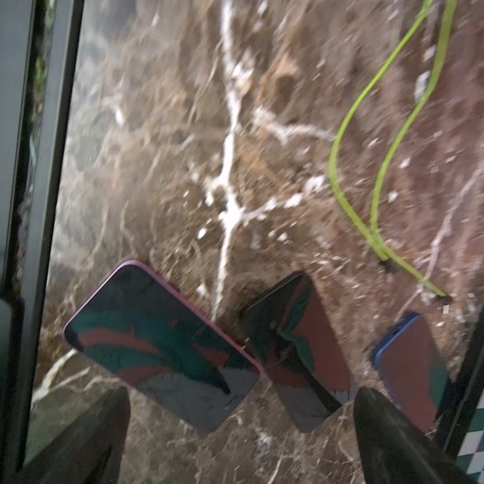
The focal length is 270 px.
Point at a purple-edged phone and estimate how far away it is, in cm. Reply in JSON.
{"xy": [138, 328], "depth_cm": 19.6}
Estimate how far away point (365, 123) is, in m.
0.219
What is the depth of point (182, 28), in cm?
16.6
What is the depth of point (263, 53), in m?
0.184
